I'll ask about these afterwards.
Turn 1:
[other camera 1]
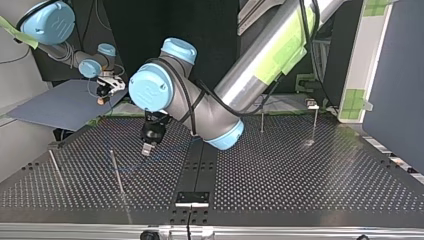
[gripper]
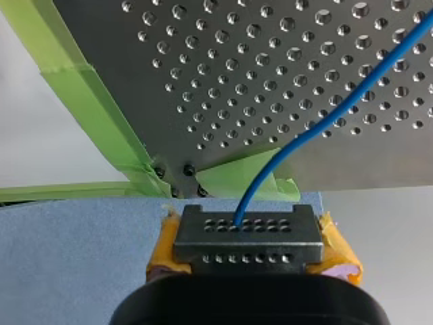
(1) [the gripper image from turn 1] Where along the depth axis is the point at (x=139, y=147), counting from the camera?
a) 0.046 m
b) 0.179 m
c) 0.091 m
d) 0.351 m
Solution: d)
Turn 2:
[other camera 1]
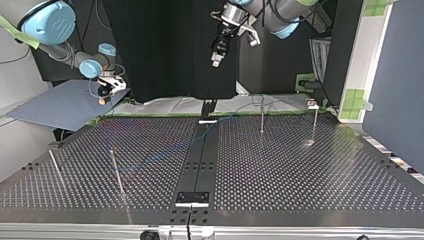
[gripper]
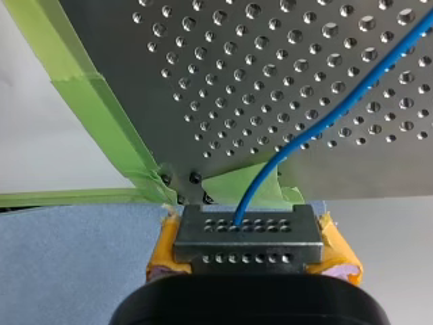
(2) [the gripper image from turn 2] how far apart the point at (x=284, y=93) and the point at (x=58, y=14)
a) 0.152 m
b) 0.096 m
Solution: a)
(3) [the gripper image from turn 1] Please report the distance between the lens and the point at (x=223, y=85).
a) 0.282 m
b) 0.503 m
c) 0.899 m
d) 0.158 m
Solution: a)
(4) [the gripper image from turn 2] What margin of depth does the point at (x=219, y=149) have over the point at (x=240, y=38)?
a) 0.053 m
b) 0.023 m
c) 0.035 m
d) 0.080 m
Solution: d)
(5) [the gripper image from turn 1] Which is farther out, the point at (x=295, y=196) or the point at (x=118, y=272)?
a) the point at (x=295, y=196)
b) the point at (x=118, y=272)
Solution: b)
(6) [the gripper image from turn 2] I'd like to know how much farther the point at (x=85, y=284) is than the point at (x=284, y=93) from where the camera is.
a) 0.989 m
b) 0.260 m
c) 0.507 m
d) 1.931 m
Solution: b)
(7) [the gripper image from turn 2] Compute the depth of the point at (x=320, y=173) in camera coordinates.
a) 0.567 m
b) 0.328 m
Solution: b)
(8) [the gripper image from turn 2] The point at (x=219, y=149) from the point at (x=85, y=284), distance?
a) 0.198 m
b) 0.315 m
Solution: b)
